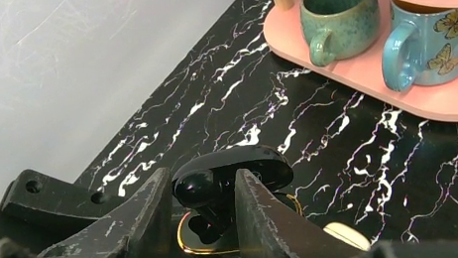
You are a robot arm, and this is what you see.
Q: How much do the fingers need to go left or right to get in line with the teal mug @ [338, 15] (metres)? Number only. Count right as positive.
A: 0.171
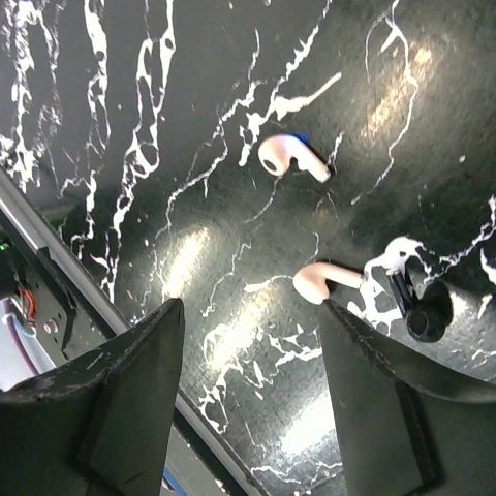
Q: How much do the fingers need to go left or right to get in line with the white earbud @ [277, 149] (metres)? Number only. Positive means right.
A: 0.012
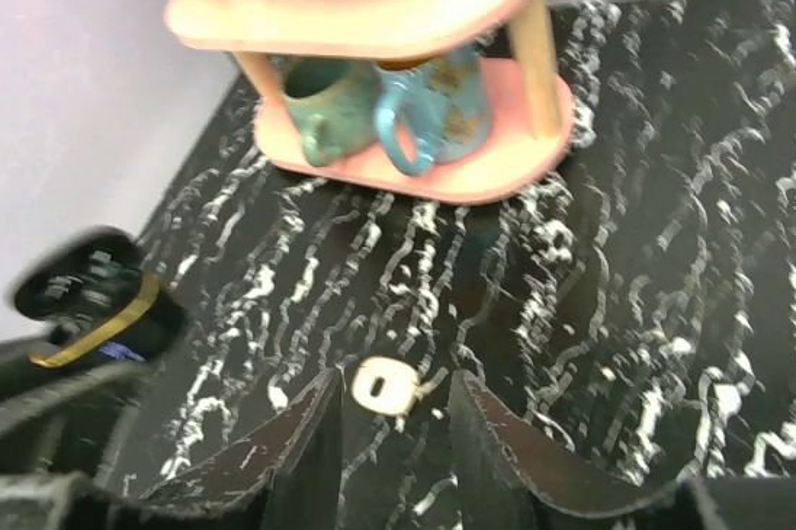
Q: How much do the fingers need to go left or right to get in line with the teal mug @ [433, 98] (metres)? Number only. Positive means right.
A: 0.032
